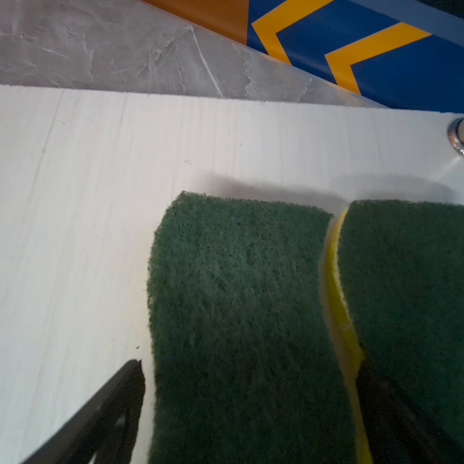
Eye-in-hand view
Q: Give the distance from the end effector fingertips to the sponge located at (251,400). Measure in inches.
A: 0.4
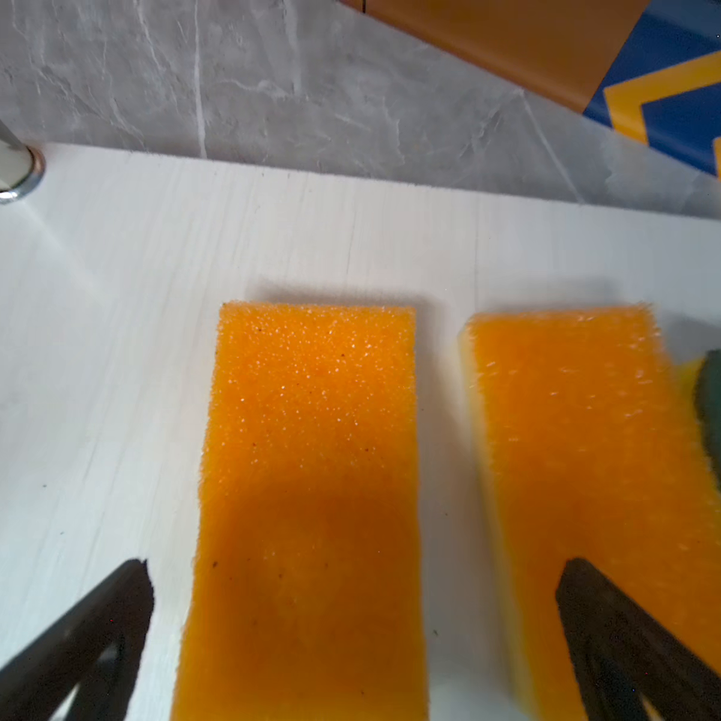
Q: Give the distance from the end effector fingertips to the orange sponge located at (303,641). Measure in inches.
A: 1.4
